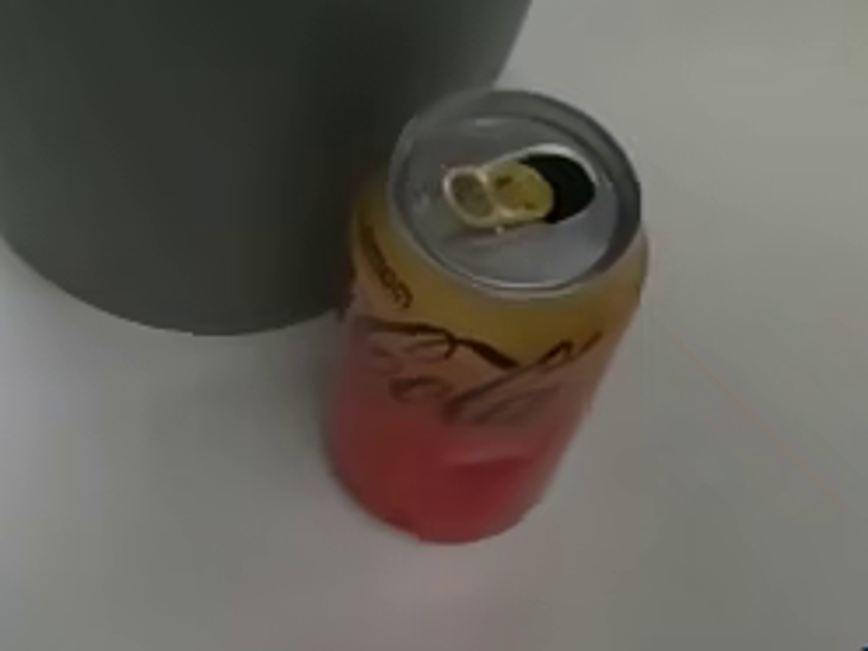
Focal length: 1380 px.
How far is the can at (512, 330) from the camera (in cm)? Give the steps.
Actual span ≈ 6.0 cm
Opposite edges: (352, 253), (601, 373)
Apparent span = √((601 - 352)² + (373 - 253)²) = 276 px
Depth = focal length · actual span / apparent span = 1380 · 6.0 / 276 = 30.0 cm
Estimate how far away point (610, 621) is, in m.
0.366
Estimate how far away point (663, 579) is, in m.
0.373
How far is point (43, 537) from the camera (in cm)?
36.3
